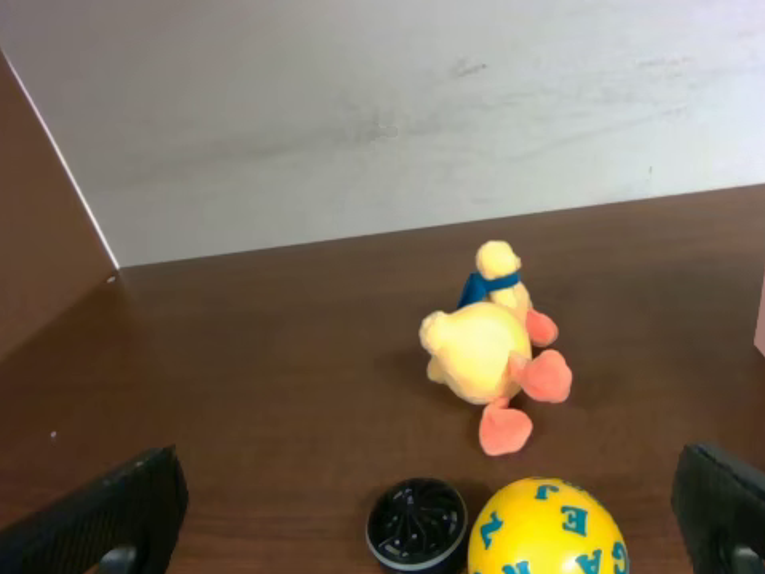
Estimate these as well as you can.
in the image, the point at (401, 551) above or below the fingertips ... Below.
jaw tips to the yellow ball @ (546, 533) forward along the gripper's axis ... 73 millimeters.
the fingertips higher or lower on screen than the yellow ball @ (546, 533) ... Higher.
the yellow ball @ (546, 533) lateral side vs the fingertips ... Right.
